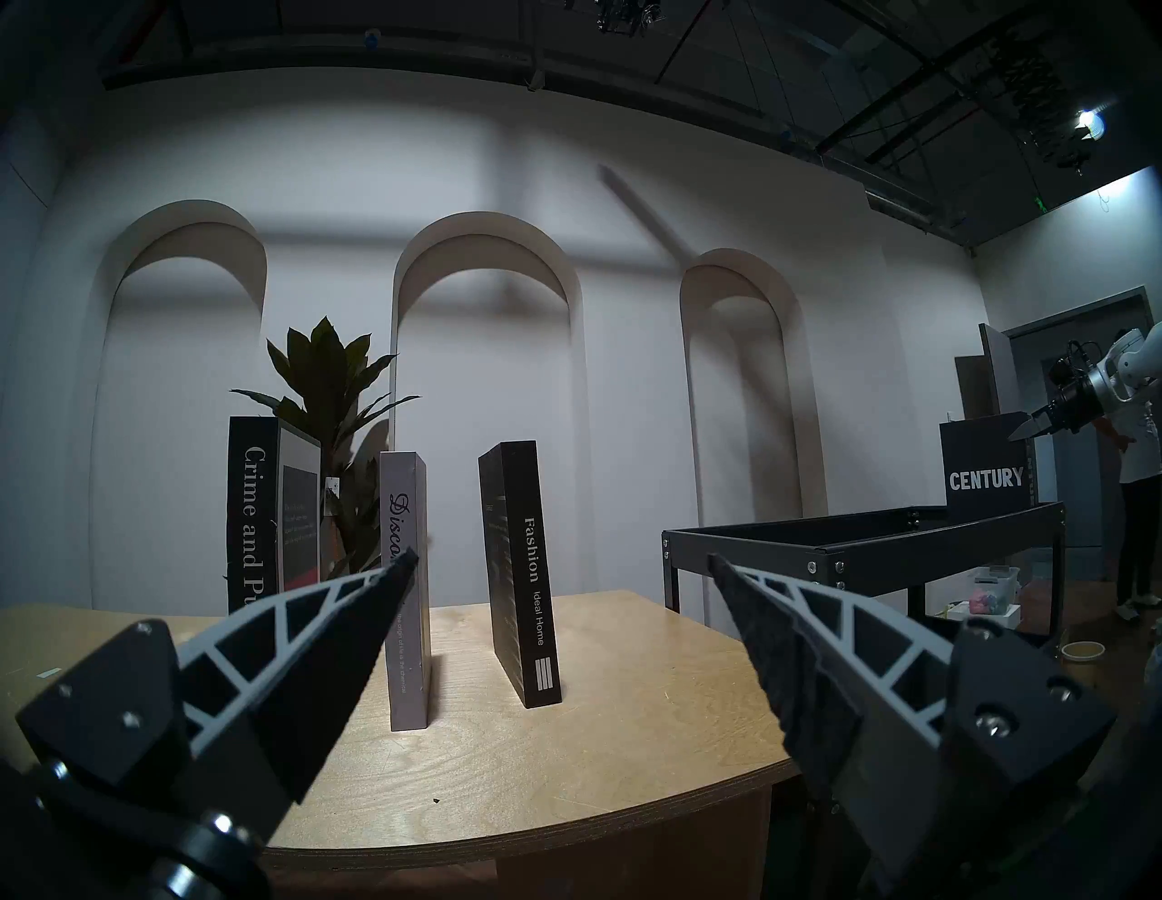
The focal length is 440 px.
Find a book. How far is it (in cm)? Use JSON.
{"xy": [401, 467], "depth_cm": 37.4}
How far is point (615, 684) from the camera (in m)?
0.436
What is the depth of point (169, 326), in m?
1.571
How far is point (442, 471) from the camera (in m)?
1.846
